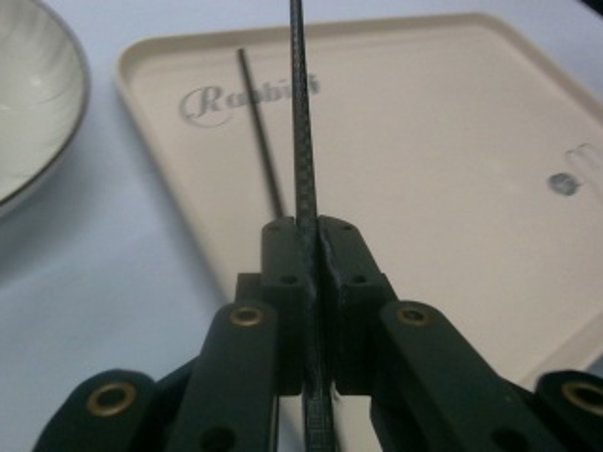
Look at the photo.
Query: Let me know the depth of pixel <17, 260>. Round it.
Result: 0.15 m
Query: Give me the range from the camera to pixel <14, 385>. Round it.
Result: 0.13 m
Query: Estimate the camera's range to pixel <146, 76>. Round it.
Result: 0.23 m
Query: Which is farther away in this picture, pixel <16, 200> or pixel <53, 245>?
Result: Pixel <53, 245>
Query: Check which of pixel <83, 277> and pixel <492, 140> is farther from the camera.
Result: Pixel <492, 140>
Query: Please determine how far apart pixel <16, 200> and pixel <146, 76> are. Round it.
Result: 0.12 m
